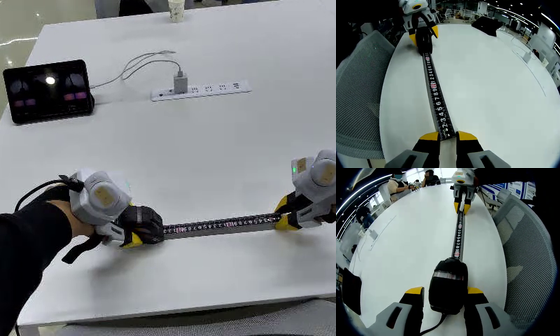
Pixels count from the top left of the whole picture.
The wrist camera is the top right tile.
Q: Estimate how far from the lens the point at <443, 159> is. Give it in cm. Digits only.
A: 9.1
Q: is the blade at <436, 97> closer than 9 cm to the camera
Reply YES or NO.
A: NO
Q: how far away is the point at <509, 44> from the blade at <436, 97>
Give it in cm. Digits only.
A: 56.8
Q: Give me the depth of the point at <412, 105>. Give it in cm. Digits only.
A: 14.8
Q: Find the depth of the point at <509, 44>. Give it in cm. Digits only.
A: 38.7
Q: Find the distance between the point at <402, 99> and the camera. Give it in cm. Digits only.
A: 15.5
